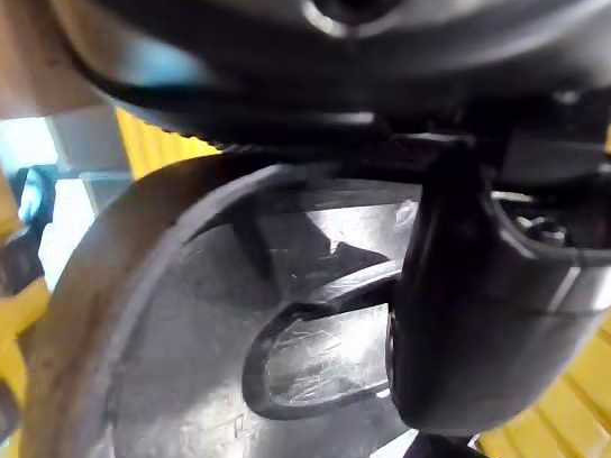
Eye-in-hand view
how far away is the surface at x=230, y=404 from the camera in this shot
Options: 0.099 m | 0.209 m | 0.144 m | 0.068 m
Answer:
0.099 m
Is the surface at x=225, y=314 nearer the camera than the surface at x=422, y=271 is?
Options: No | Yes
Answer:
No
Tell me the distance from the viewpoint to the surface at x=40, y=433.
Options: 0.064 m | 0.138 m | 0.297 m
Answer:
0.064 m
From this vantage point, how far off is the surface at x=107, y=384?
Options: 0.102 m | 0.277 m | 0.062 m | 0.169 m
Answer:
0.062 m
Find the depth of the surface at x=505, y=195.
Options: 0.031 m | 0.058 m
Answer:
0.058 m
